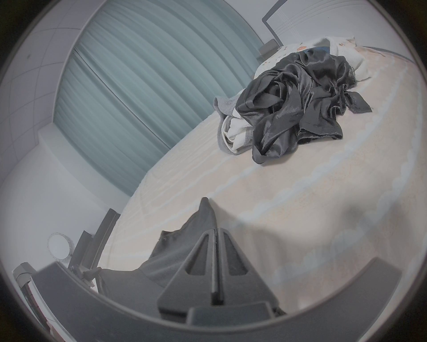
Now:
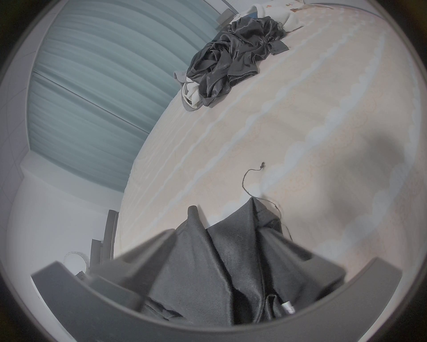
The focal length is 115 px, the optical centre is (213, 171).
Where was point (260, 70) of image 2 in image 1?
[343, 134]
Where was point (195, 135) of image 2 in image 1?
[232, 204]
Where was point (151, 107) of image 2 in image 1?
[178, 124]
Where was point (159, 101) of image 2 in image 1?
[188, 120]
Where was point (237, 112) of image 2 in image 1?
[317, 206]
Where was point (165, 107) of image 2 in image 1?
[192, 127]
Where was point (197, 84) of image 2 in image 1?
[249, 125]
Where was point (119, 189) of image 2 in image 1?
[126, 192]
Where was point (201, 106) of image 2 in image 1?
[243, 153]
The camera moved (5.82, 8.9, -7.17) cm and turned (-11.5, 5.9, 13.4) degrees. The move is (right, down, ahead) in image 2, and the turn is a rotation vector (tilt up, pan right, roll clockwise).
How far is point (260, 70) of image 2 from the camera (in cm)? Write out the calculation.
Match in image 1: (343, 134)
Lens distortion: too large to triangulate
Estimated depth ≈ 17.3 cm
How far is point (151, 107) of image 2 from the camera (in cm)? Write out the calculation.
Match in image 1: (178, 124)
Lens distortion: too large to triangulate
Estimated depth ≈ 125.1 cm
